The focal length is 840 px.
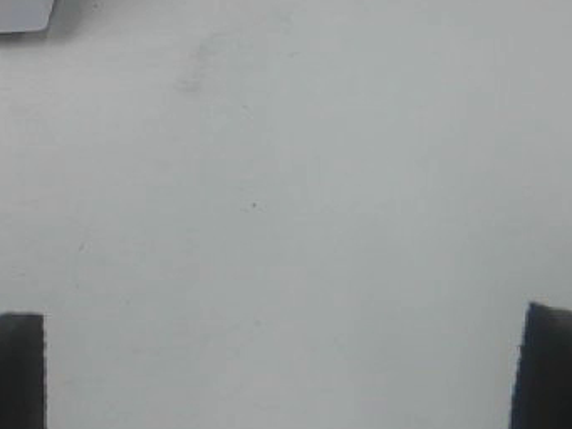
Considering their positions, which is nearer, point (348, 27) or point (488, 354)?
point (488, 354)

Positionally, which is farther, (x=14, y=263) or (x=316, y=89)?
(x=316, y=89)

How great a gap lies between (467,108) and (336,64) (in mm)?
84

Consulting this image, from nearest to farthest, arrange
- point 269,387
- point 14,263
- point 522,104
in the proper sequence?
1. point 269,387
2. point 14,263
3. point 522,104

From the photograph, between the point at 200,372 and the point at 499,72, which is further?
the point at 499,72

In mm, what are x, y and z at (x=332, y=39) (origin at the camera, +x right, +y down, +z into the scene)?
(30, -111, 525)

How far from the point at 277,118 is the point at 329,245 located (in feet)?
0.31

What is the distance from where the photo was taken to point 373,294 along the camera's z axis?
41.2 centimetres

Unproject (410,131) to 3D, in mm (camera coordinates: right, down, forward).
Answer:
(71, -48, 476)

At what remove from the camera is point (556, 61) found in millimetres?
509

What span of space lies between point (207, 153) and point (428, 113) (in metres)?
0.13

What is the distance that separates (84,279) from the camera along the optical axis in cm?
42.2

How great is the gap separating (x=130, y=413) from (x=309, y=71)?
0.763 feet

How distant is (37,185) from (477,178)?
0.24 metres

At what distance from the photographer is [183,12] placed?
1.784 feet

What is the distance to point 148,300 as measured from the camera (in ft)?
1.36

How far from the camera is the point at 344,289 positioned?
0.41 meters

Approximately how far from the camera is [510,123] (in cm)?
47.8

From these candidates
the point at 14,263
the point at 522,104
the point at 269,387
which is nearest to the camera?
the point at 269,387

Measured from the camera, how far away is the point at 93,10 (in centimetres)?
54.7

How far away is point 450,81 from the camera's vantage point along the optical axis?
0.50 meters

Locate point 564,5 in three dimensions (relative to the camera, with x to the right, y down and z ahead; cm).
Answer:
(18.1, -13.6, 54.1)

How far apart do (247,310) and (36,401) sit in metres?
0.29
